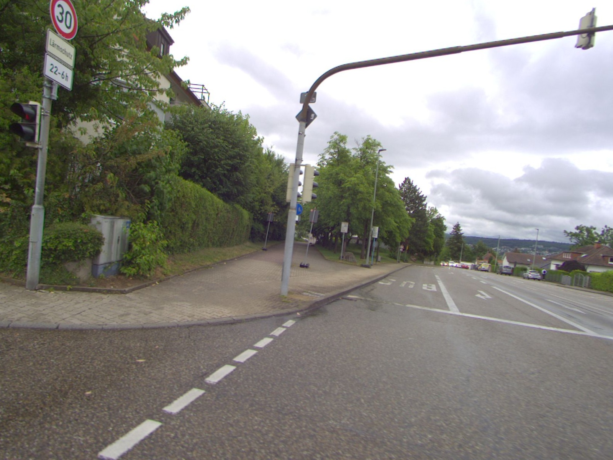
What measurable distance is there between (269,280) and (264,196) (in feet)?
57.1

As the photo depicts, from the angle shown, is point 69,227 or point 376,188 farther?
point 376,188

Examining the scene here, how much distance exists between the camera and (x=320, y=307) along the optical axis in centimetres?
884

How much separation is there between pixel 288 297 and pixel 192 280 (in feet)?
8.30

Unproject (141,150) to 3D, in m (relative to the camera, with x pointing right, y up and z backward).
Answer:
(-3.82, 1.76, -8.60)

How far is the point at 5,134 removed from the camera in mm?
6572

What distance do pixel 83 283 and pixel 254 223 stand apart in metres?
25.6

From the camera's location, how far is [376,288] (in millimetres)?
16044

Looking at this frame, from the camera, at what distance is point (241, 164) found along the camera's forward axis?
64.1 ft

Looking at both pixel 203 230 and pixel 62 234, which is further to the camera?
pixel 203 230

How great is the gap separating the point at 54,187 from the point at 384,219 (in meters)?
32.6

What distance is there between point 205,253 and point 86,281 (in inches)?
347

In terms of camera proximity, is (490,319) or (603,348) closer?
(603,348)

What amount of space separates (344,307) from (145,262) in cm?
485

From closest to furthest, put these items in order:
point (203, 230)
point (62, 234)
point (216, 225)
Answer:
point (62, 234), point (203, 230), point (216, 225)

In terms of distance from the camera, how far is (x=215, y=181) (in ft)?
59.9

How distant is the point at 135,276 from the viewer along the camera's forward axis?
24.7ft

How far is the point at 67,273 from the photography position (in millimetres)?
6134

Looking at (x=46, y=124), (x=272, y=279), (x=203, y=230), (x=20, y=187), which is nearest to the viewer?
(x=46, y=124)

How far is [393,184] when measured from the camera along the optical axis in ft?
99.7

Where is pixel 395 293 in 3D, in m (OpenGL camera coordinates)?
(3.38, -2.33, -14.60)

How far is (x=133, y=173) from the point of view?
892 cm

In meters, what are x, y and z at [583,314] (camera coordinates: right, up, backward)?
(10.27, -3.04, -14.61)
